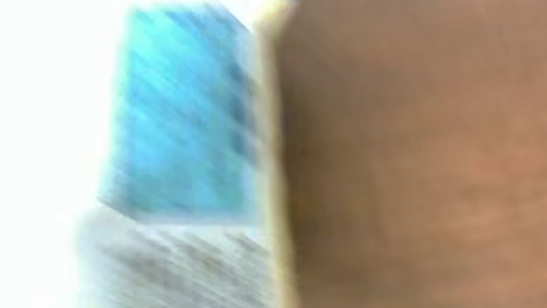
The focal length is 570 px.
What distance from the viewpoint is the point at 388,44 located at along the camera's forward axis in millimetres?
203

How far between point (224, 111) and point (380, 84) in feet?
0.243

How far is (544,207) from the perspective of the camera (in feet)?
0.623

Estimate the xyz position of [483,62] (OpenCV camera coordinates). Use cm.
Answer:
(7.8, -3.4, 20.5)

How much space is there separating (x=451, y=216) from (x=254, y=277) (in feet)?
0.277

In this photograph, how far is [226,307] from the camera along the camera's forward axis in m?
0.129

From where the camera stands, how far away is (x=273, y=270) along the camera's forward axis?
0.442ft

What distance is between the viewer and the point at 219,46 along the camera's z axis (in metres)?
0.150

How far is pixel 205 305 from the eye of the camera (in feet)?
0.420

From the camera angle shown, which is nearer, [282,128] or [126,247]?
[126,247]

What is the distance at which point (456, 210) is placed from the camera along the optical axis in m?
0.186

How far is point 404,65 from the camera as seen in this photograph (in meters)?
0.201

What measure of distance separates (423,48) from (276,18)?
0.174ft

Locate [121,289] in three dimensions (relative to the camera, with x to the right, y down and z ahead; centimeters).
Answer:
(-3.3, 3.0, 12.8)

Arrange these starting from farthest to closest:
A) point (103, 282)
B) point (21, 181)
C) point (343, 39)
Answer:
point (343, 39)
point (21, 181)
point (103, 282)

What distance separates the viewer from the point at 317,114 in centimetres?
19.2

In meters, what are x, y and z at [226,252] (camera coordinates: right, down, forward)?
(-0.010, 0.023, 0.132)

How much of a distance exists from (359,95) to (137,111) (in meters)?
0.083

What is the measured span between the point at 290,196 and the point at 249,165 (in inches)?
1.77

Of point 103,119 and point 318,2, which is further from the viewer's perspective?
point 318,2

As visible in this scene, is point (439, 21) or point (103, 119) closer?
point (103, 119)

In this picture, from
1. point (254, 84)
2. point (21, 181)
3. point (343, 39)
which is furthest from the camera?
point (343, 39)

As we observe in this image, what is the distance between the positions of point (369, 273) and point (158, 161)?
78mm
